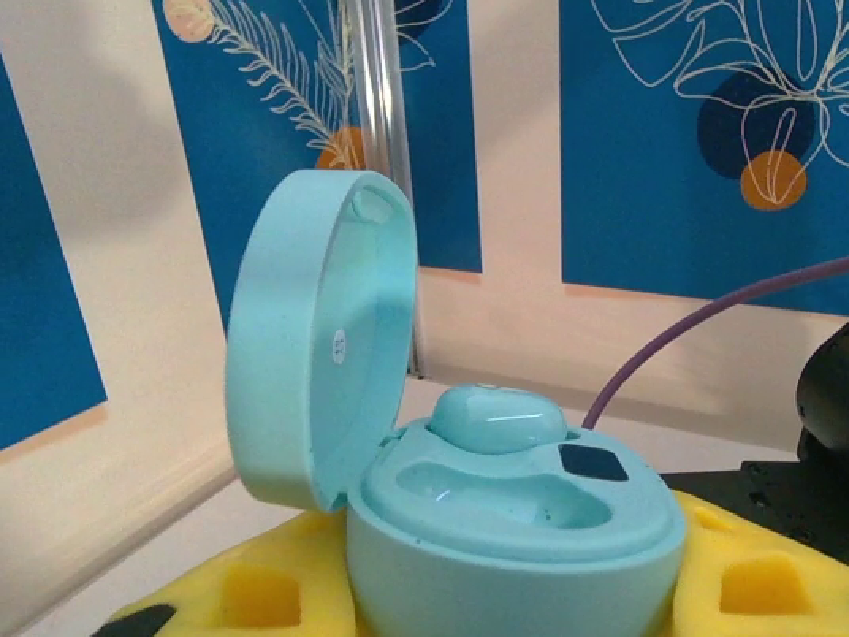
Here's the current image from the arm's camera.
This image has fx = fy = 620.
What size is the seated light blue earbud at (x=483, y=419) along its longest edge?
1.9 centimeters

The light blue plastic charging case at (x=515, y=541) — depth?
6.5 centimeters

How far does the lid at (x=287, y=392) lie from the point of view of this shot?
6.9 centimeters

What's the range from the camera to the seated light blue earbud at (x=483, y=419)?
8.7 centimeters

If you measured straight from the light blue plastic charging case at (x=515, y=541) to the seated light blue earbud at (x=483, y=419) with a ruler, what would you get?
2.4 centimeters

